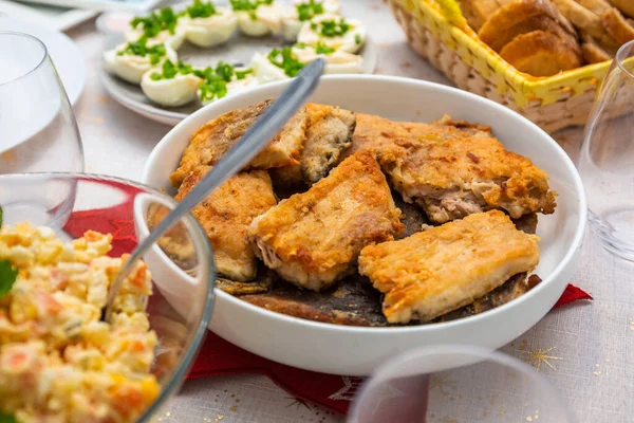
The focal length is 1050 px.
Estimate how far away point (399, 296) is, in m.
0.563
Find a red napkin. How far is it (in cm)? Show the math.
Location: (225, 351)
Edges: (64, 228), (589, 296)
Span in the image = √((589 - 64)² + (296 - 228)²) = 529 px
True span ≈ 30.3 cm
Distance = focal length × true span / span in the image = 1050 × 30.3 / 529 = 60.1 cm
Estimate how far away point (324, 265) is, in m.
0.585
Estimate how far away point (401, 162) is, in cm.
65.7
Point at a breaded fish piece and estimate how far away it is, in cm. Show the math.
Location: (453, 168)
Edges: (354, 134), (555, 202)
Span in the image = √((555 - 354)² + (202 - 134)²) = 212 px
True span ≈ 13.2 cm
Distance = focal length × true span / span in the image = 1050 × 13.2 / 212 = 65.4 cm
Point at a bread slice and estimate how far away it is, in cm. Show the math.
Location: (540, 54)
Edges: (502, 50), (582, 60)
Span in the image = √((582 - 502)² + (60 - 50)²) = 81 px
True span ≈ 5.9 cm
Distance = focal length × true span / span in the image = 1050 × 5.9 / 81 = 76.5 cm
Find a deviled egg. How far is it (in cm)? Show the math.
Location: (136, 58)
Edges: (105, 65), (175, 52)
Span in the image = √((175 - 105)² + (65 - 52)²) = 71 px
True span ≈ 5.9 cm
Distance = focal length × true span / span in the image = 1050 × 5.9 / 71 = 87.3 cm
